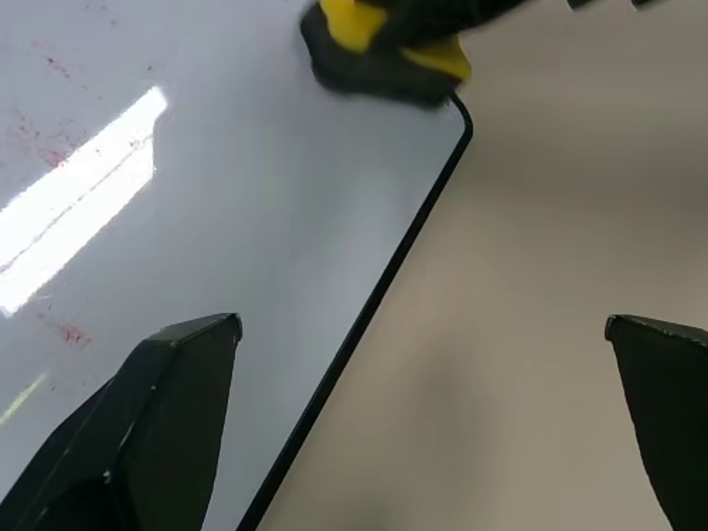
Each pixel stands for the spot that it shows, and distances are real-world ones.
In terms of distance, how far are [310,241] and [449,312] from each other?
5.9 cm

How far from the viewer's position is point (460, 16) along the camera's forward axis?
18.5 cm

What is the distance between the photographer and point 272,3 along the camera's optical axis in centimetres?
21.2

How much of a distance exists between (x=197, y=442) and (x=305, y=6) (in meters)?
0.190

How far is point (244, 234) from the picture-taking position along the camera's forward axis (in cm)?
17.7

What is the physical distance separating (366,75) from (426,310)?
9.0 centimetres

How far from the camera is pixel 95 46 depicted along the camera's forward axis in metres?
0.169

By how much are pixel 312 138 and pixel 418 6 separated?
57 mm

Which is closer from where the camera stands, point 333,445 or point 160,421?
point 160,421

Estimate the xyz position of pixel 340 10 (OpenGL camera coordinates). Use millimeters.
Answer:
(-5, 88, -196)

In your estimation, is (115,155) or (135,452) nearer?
(135,452)

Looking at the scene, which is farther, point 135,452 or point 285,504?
point 285,504

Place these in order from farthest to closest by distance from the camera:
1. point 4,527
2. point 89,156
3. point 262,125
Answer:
point 262,125
point 89,156
point 4,527

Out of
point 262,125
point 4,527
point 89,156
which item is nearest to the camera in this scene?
point 4,527

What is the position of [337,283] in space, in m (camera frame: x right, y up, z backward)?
(-0.005, -0.006, -0.192)

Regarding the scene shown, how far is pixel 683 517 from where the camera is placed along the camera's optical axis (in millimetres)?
76

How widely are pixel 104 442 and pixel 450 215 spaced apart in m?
0.191

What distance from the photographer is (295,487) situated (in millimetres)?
168

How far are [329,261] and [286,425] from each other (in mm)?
57

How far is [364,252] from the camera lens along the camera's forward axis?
0.204 meters

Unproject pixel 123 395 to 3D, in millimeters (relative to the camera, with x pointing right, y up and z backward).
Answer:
(-28, -16, -68)

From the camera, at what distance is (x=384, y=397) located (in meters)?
0.187

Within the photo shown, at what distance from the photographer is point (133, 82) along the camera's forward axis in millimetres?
172
